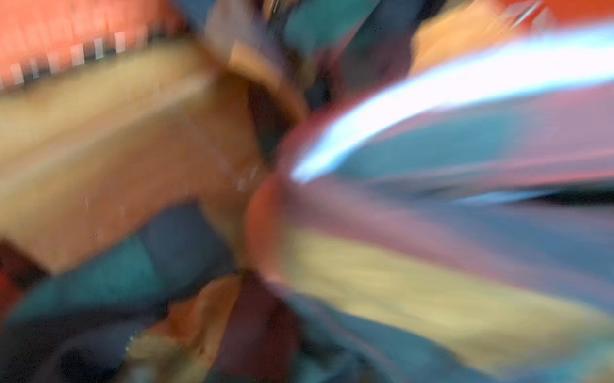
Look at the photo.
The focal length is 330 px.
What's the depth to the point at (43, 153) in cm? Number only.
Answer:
28.4
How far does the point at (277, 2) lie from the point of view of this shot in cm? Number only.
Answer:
28.6
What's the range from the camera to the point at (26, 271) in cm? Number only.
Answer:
23.7
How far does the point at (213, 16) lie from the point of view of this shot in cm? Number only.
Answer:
27.1
